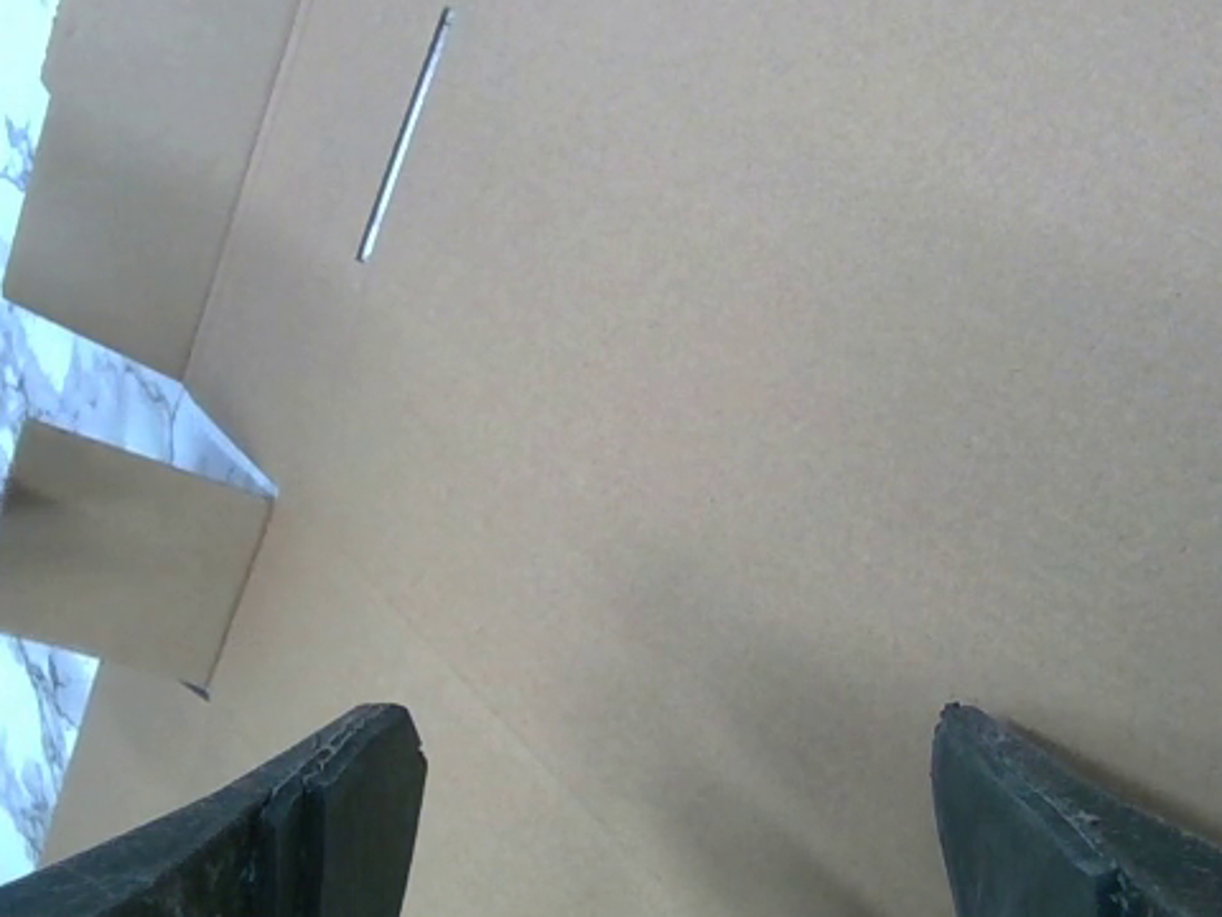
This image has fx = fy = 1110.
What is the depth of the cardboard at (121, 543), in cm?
28.7
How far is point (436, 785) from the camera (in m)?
0.229
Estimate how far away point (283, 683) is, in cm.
27.0
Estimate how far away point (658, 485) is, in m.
0.195
